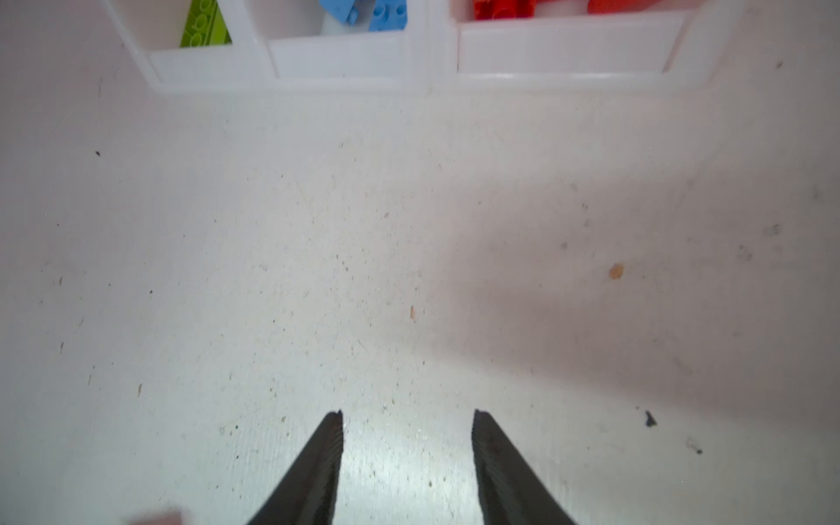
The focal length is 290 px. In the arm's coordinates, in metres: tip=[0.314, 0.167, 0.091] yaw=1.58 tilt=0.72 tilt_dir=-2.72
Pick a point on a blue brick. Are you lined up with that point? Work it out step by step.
Blue brick: pixel (389, 19)
Spot straight below the gripper: (447, 378)
Error right in the image ≈ -0.023 m
Error up in the image ≈ 0.206 m
Image right, in the arm's axes = (cos(yaw), sin(yaw)) = (cos(1.58), sin(1.58)) = (-0.009, 1.000)
Image up, in the arm's axes = (-sin(yaw), cos(yaw)) = (-1.000, -0.009)
Move = error right × image right + error up × image up = -0.023 × (-0.009, 1.000) + 0.206 × (-1.000, -0.009) = (-0.206, -0.025) m
Goal = tip + move = (0.314, 0.167) + (-0.206, -0.025) = (0.108, 0.142) m
Length of the move = √((-0.206)² + (-0.025)²) = 0.208 m
Lined up (within 0.02 m)? 0.208 ≥ 0.02, so no
